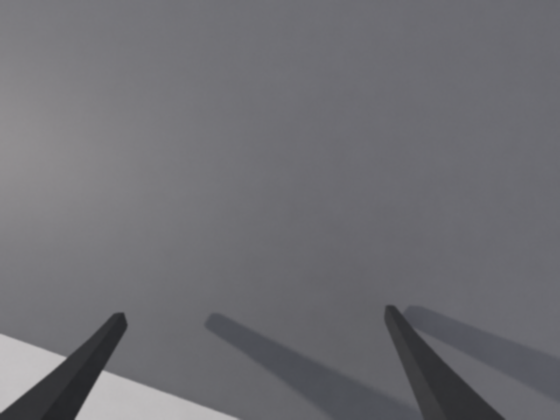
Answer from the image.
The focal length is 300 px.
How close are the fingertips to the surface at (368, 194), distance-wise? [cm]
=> 5.1
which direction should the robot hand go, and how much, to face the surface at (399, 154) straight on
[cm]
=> 4.4 to the right, 4.4 up
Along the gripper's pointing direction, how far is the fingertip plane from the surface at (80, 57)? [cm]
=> 5.1
